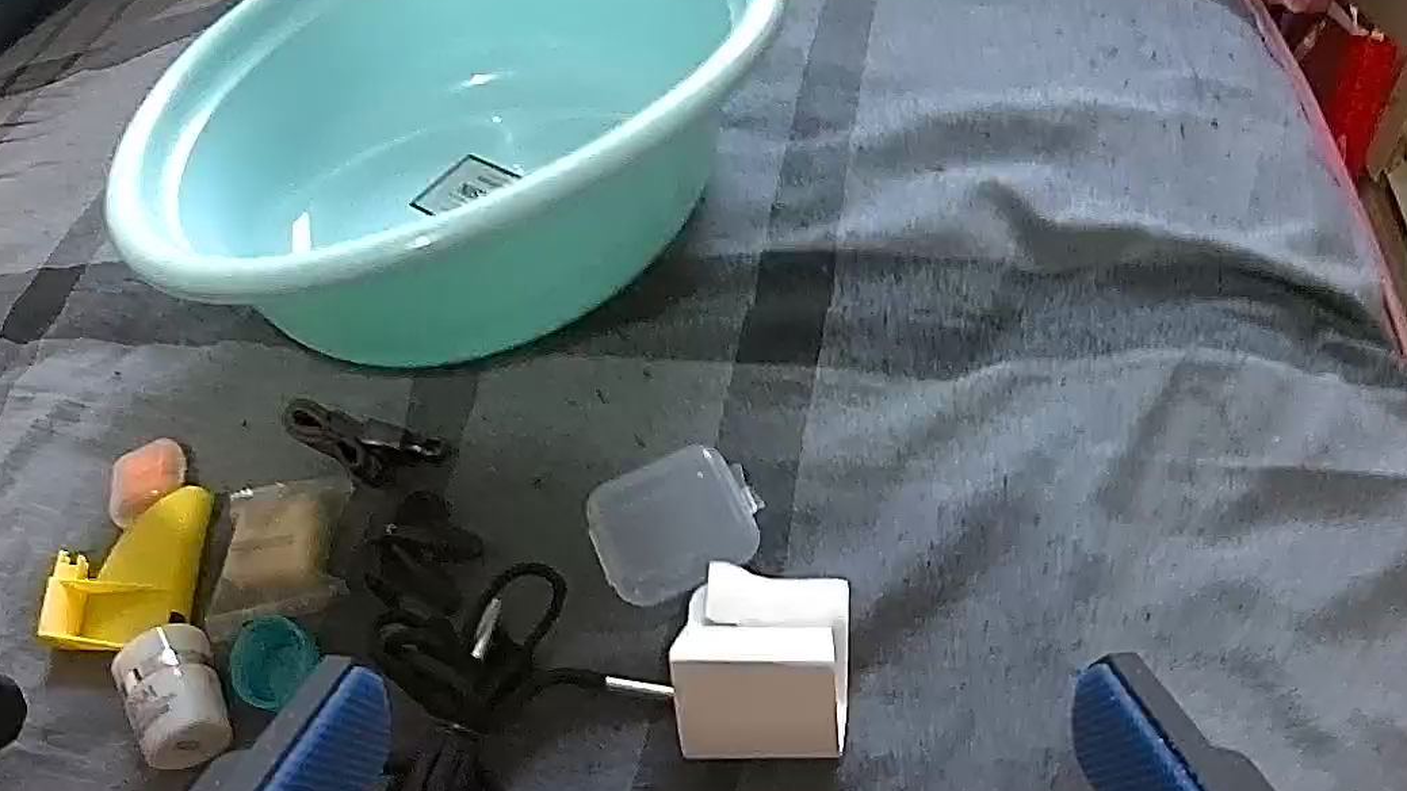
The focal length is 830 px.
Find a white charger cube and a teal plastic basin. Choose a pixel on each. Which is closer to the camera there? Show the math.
White charger cube: pixel (763, 690), depth ≈ 18.7 cm
Teal plastic basin: pixel (447, 133), depth ≈ 37.3 cm
Comparison: 18.7 < 37.3
Answer: white charger cube
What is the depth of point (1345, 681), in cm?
18.1
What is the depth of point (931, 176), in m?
0.318
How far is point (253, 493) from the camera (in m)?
0.265
